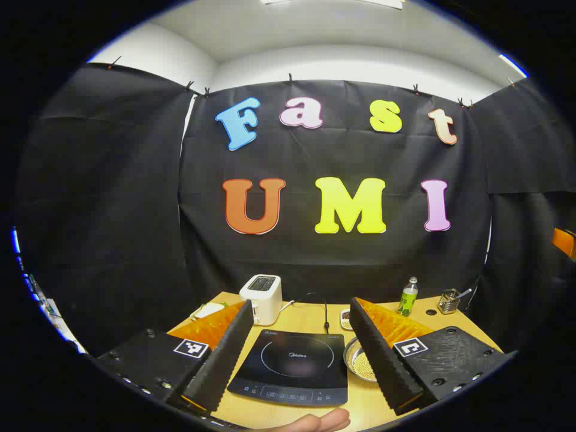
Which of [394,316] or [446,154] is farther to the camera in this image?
[446,154]

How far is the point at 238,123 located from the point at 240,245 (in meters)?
0.75

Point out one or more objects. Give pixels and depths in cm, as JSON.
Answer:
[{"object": "light wooden desk", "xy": [306, 321], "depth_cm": 62.7}]

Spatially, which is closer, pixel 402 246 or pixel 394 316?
pixel 394 316

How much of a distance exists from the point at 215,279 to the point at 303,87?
132.4 cm

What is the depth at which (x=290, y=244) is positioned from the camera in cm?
89.4

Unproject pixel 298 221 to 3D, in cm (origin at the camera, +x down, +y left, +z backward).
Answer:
(2.7, -4.9, -89.6)

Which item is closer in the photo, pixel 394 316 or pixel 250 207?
pixel 394 316

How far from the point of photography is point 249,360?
1.176 feet

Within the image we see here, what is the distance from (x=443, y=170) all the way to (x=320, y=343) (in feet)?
3.52

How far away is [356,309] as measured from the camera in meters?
0.12

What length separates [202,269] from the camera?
902 millimetres

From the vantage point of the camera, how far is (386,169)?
33.21 inches

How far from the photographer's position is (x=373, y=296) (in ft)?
2.68

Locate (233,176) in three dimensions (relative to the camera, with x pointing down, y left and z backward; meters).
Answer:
(-0.226, 0.282, -0.933)

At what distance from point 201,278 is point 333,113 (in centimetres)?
122.5

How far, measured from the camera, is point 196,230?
0.91 meters

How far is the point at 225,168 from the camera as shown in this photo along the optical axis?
93.7 cm
